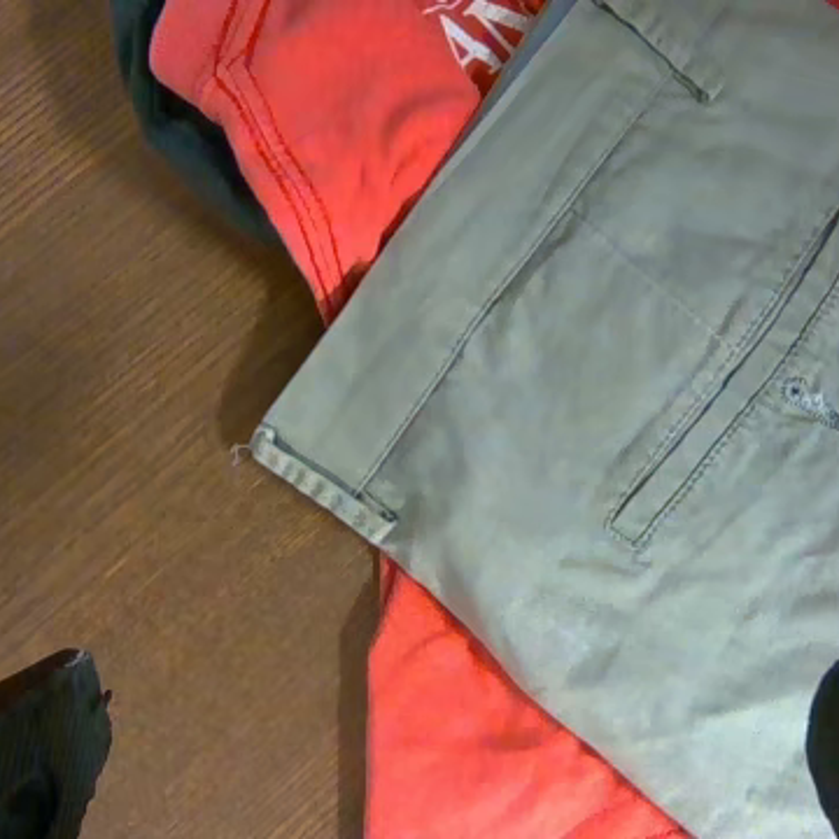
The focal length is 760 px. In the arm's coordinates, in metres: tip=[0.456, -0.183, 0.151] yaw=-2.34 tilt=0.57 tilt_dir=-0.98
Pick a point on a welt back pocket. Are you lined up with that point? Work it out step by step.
Welt back pocket: pixel (684, 439)
Where the gripper would land: (397, 583)
Gap right in the picture ~ 0.088 m
Gap up in the picture ~ 0.046 m
Picture right, in the arm's axes = (cos(yaw), sin(yaw)) = (cos(-2.34), sin(-2.34)) = (-0.696, -0.718)
Picture up, in the arm's axes = (-sin(yaw), cos(yaw)) = (0.718, -0.696)
Move = gap right * picture right + gap up * picture up = 0.088 * (-0.696, -0.718) + 0.046 * (0.718, -0.696) = (-0.028, -0.095) m
Goal = tip + move = (0.456, -0.183) + (-0.028, -0.095) = (0.428, -0.278) m
Distance to move = sqrt((-0.028)**2 + (-0.095)**2) = 0.099 m
Lined up (within 0.02 m)? 0.099 >= 0.02, so no
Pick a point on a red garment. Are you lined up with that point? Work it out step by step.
Red garment: pixel (336, 94)
Where the gripper would land: (397, 583)
Gap right in the picture ~ -0.020 m
Gap up in the picture ~ 0.140 m
Picture right, in the arm's axes = (cos(yaw), sin(yaw)) = (cos(-2.34), sin(-2.34)) = (-0.696, -0.718)
Picture up, in the arm's axes = (-sin(yaw), cos(yaw)) = (0.718, -0.696)
Move = gap right * picture right + gap up * picture up = -0.020 * (-0.696, -0.718) + 0.140 * (0.718, -0.696) = (0.114, -0.083) m
Goal = tip + move = (0.456, -0.183) + (0.114, -0.083) = (0.570, -0.266) m
Distance to move = sqrt(0.114**2 + (-0.083)**2) = 0.141 m
Lined up (within 0.02 m)? 0.141 >= 0.02, so no
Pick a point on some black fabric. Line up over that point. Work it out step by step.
Black fabric: pixel (187, 138)
Where the gripper would land: (397, 583)
Gap right in the picture ~ -0.062 m
Gap up in the picture ~ 0.128 m
Picture right, in the arm's axes = (cos(yaw), sin(yaw)) = (cos(-2.34), sin(-2.34)) = (-0.696, -0.718)
Picture up, in the arm's axes = (-sin(yaw), cos(yaw)) = (0.718, -0.696)
Move = gap right * picture right + gap up * picture up = -0.062 * (-0.696, -0.718) + 0.128 * (0.718, -0.696) = (0.135, -0.045) m
Goal = tip + move = (0.456, -0.183) + (0.135, -0.045) = (0.591, -0.228) m
Distance to move = sqrt(0.135**2 + (-0.045)**2) = 0.142 m
Lined up already (within 0.02 m)? 0.142 >= 0.02, so no
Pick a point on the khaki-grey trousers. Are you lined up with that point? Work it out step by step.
Khaki-grey trousers: pixel (746, 399)
Where the gripper would land: (397, 583)
Gap right in the picture ~ 0.108 m
Gap up in the picture ~ 0.058 m
Picture right, in the arm's axes = (cos(yaw), sin(yaw)) = (cos(-2.34), sin(-2.34)) = (-0.696, -0.718)
Picture up, in the arm's axes = (-sin(yaw), cos(yaw)) = (0.718, -0.696)
Move = gap right * picture right + gap up * picture up = 0.108 * (-0.696, -0.718) + 0.058 * (0.718, -0.696) = (-0.034, -0.118) m
Goal = tip + move = (0.456, -0.183) + (-0.034, -0.118) = (0.422, -0.301) m
Distance to move = sqrt((-0.034)**2 + (-0.118)**2) = 0.123 m
Lined up (within 0.02 m)? 0.123 >= 0.02, so no
